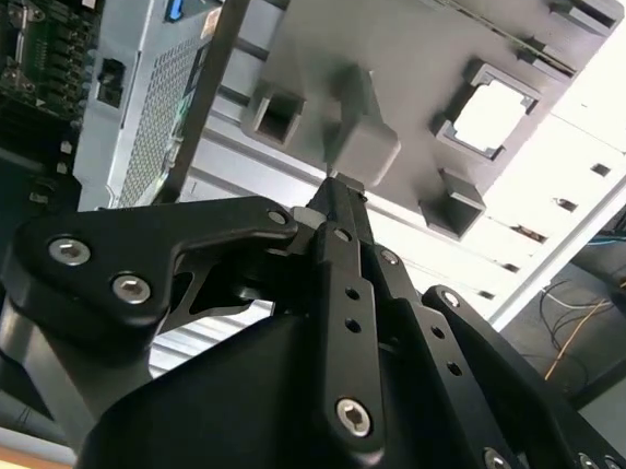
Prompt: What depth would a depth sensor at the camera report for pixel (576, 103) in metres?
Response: 0.341

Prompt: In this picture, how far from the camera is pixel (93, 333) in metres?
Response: 0.066

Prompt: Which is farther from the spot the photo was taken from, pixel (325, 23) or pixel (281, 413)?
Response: pixel (325, 23)

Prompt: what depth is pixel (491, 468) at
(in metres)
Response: 0.065

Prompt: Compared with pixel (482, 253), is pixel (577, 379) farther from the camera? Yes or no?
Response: yes

